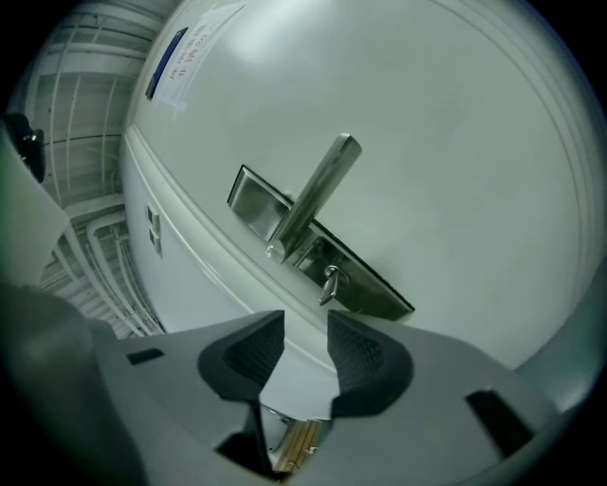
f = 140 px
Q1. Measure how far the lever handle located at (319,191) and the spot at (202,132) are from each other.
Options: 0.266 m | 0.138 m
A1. 0.266 m

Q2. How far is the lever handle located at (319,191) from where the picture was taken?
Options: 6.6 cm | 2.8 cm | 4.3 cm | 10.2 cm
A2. 10.2 cm

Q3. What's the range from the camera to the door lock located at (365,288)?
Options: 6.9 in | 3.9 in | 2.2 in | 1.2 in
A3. 6.9 in

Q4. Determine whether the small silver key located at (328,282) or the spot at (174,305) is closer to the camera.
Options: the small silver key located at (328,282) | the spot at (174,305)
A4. the small silver key located at (328,282)

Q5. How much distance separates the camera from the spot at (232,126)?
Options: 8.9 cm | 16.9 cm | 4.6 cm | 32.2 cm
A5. 16.9 cm

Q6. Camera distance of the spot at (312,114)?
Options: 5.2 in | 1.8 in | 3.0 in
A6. 5.2 in

